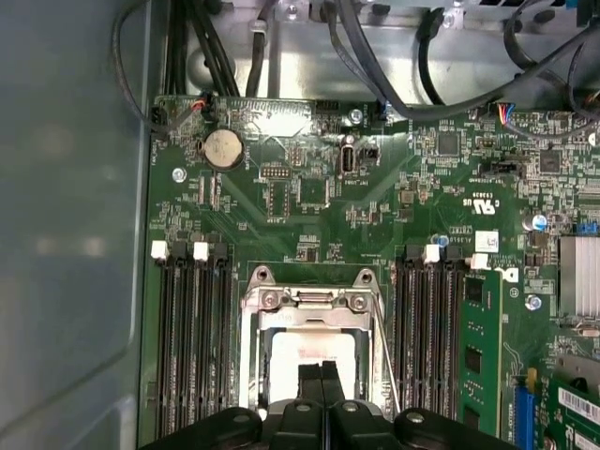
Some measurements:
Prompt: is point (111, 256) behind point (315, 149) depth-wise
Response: no

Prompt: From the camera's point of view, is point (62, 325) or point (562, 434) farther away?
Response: point (562, 434)

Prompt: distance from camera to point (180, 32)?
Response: 216 millimetres

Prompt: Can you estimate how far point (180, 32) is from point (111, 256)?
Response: 138 millimetres

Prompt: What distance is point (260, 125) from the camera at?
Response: 202 millimetres

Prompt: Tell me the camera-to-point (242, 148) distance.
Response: 196 millimetres

